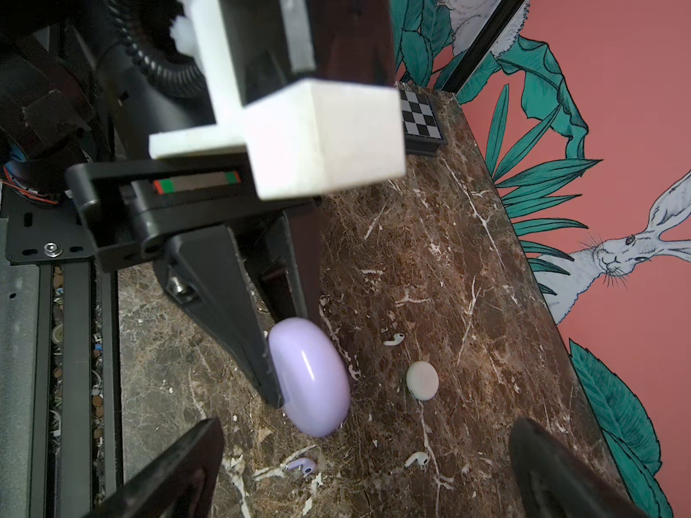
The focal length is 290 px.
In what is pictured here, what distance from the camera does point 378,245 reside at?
1.597 ft

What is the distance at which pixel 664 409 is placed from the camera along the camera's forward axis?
453 millimetres

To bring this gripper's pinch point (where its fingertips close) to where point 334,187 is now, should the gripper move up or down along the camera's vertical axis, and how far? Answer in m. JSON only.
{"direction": "up", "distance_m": 0.068}

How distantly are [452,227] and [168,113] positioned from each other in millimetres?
528

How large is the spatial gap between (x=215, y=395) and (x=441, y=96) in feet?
2.542

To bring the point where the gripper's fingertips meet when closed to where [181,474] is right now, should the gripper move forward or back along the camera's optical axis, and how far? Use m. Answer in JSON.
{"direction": "back", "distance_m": 0.018}

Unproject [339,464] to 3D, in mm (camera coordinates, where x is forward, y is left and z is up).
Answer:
(343, 6, -231)

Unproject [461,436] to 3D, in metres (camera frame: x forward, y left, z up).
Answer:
(0.408, -0.171, -0.244)

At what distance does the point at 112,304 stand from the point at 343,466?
313mm

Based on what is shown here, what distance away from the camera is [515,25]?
2.093 feet

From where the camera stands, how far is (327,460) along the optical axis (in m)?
0.340

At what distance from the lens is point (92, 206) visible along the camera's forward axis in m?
0.100

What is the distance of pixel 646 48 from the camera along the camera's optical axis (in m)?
0.450

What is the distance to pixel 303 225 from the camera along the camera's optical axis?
140 millimetres

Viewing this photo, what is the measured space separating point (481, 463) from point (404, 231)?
1.174 ft

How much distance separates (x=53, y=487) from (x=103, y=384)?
3.17 inches

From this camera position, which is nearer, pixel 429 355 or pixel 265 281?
pixel 265 281

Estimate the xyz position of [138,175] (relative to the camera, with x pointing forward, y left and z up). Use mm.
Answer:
(105, 70, 26)

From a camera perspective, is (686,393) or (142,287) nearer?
(142,287)

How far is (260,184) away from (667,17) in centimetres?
71.0

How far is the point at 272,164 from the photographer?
69 millimetres

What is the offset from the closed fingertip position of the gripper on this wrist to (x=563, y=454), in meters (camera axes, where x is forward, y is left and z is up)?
(-0.024, -0.050, 0.007)

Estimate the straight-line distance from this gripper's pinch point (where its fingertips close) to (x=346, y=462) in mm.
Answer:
311

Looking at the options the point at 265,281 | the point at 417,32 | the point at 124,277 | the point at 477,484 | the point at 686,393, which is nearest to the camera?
the point at 265,281

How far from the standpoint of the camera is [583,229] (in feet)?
1.794

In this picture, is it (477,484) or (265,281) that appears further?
(477,484)

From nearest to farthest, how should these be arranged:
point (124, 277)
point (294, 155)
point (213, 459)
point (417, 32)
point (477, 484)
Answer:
point (294, 155)
point (213, 459)
point (124, 277)
point (477, 484)
point (417, 32)
